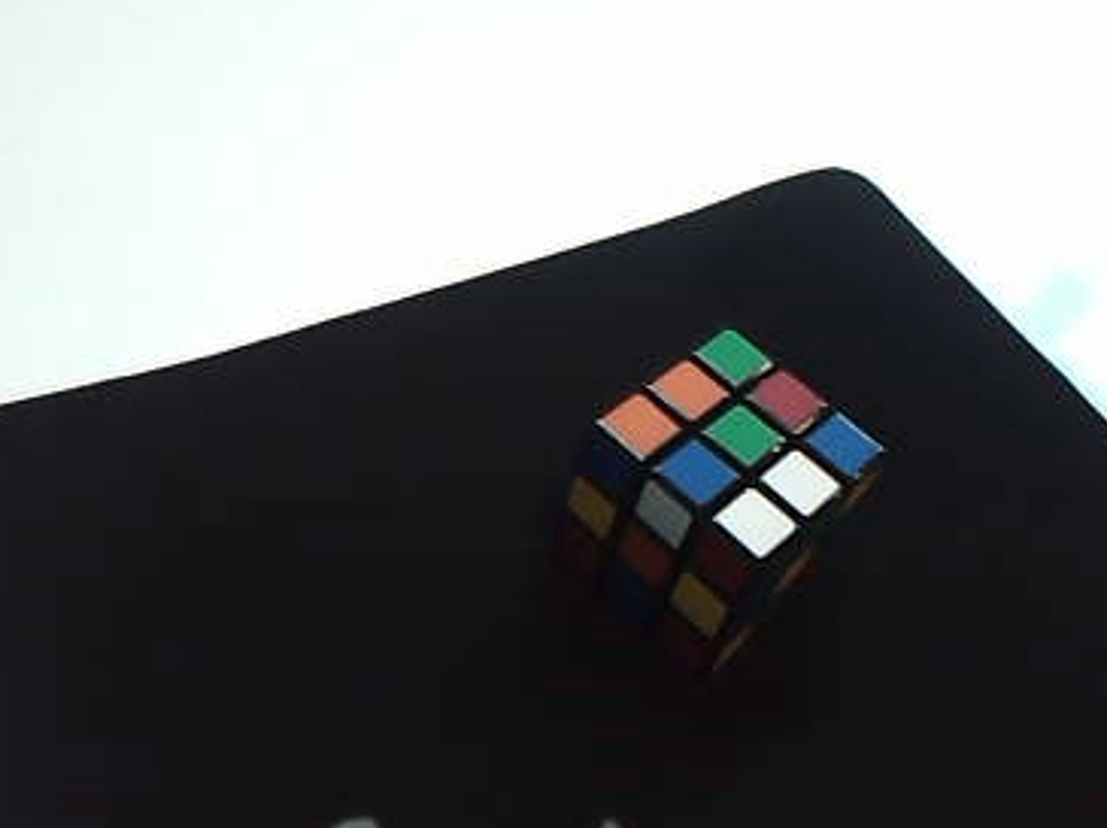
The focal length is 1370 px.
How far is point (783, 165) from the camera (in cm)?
53.2
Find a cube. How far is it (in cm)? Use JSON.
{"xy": [708, 489], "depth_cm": 33.8}
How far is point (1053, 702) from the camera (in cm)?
39.0
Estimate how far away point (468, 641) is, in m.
0.36
